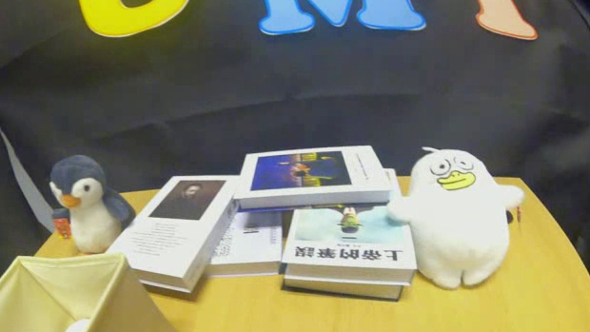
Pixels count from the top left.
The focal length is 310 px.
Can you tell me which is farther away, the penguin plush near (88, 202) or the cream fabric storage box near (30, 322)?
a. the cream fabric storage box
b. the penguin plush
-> b.
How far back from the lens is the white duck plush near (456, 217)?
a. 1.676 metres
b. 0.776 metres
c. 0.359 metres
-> c.
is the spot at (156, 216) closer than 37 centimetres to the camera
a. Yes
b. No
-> b.
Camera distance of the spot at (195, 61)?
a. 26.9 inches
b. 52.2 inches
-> a.
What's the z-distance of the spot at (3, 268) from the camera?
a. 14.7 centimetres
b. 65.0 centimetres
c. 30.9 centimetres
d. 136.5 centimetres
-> b.
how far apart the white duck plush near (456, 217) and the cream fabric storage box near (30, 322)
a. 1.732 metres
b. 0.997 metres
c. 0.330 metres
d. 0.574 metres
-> d.
